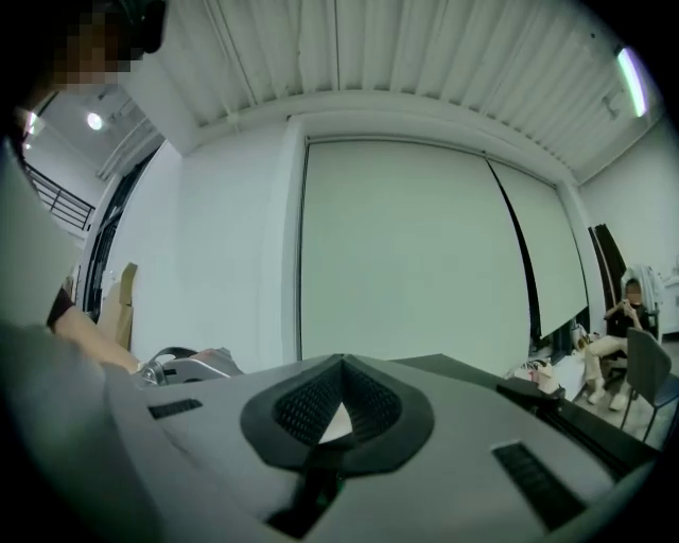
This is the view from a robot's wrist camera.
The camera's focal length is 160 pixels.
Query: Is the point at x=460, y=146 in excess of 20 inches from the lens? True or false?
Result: True.
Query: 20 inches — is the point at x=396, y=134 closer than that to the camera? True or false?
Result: False.
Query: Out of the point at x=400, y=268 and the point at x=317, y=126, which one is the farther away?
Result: The point at x=317, y=126.
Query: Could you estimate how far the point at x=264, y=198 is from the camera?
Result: Approx. 30.8 inches.
